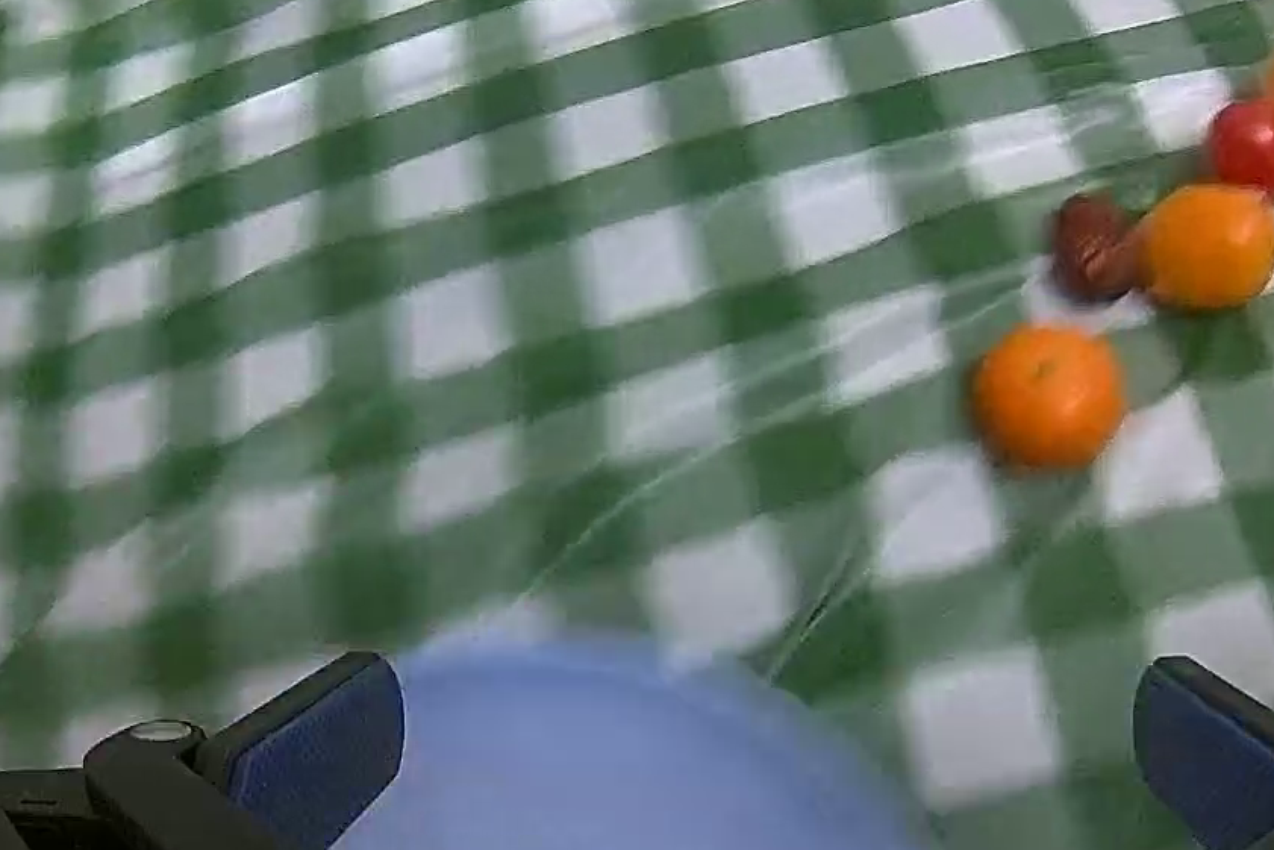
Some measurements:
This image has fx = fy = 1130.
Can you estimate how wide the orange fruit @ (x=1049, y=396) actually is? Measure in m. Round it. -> 0.04
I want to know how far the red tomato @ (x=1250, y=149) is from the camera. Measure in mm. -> 307
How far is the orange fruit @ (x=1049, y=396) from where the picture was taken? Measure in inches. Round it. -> 11
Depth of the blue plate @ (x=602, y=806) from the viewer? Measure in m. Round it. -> 0.25
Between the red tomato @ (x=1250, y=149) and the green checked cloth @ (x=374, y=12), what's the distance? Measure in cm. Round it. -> 33
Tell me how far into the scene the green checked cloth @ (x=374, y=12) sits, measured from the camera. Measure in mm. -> 412
